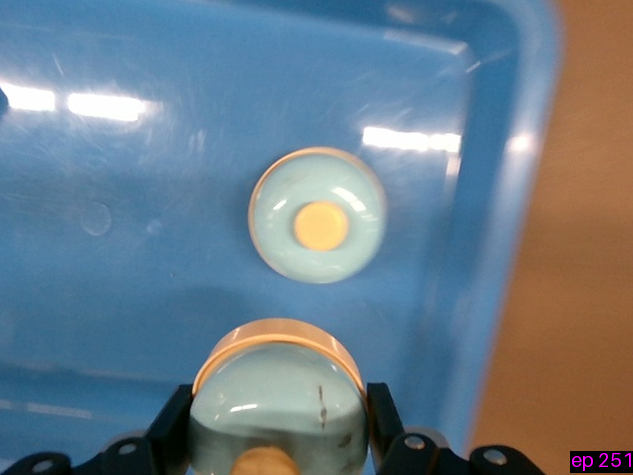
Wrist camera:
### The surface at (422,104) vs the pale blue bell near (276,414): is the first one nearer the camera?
No.

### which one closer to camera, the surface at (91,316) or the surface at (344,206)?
surface at (344,206)

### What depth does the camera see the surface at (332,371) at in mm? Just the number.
129

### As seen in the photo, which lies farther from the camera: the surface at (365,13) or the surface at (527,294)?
surface at (527,294)

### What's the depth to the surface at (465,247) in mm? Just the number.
197

